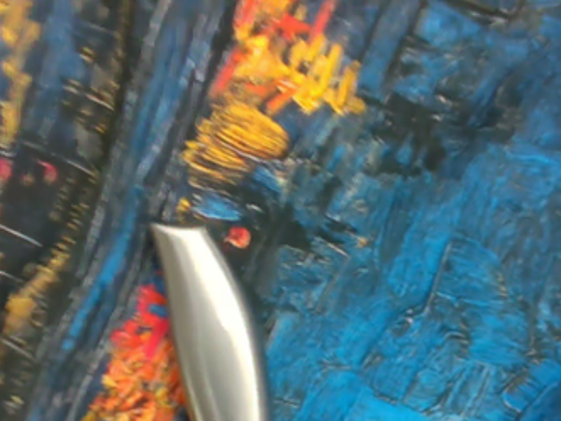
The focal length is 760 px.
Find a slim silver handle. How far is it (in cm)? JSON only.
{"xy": [217, 345], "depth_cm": 26.5}
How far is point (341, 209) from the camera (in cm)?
29.0
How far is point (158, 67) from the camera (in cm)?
28.7
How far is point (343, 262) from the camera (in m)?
0.291
